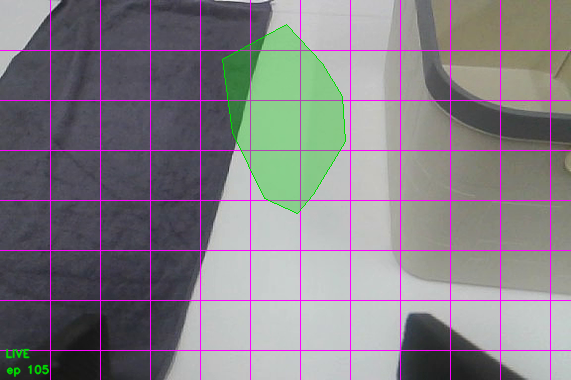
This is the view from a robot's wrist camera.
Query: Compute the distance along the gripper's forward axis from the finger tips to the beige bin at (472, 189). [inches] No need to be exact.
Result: 9 inches.
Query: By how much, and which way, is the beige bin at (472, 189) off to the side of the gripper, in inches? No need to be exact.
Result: Right by 6 inches.
